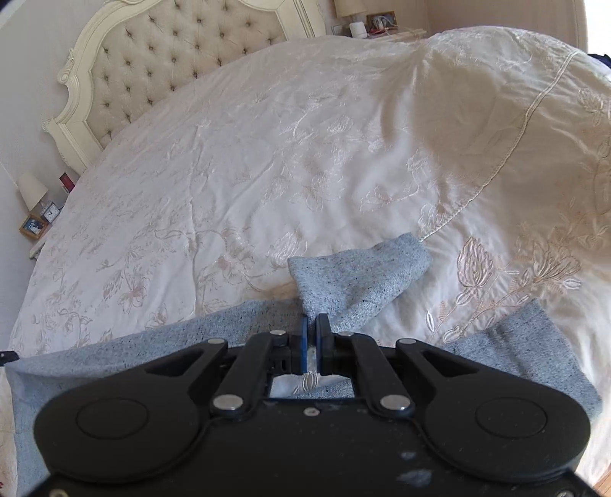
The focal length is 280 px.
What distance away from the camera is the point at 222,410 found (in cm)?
5.2

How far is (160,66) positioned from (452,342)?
6.136 feet

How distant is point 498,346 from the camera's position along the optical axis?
0.185 metres

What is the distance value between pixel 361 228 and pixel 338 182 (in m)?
0.101

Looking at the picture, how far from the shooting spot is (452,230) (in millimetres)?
285

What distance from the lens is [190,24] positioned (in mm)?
1163

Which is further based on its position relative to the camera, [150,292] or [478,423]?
[150,292]

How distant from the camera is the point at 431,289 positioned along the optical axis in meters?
0.250

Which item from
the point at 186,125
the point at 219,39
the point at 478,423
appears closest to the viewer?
the point at 478,423

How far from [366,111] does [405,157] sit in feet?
0.565

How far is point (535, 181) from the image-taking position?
9.54 inches

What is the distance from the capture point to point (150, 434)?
40 millimetres

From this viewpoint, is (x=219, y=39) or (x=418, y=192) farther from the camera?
(x=219, y=39)

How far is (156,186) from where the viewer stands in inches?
25.27

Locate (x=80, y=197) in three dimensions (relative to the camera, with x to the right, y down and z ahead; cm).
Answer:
(-110.9, -25.4, 100.2)

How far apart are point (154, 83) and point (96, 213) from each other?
3.542 feet

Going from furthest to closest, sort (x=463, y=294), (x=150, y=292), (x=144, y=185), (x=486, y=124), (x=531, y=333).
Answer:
(x=144, y=185) → (x=150, y=292) → (x=486, y=124) → (x=463, y=294) → (x=531, y=333)

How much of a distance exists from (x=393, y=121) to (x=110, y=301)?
22.75 inches

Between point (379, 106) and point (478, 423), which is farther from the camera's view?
point (379, 106)

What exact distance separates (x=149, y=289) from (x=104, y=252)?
0.263 metres

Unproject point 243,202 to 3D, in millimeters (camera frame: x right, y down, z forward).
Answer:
(-112, -77, 443)

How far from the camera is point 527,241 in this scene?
233mm

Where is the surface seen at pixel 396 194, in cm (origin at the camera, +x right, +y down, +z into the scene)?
(10.7, -7.3, 35.5)
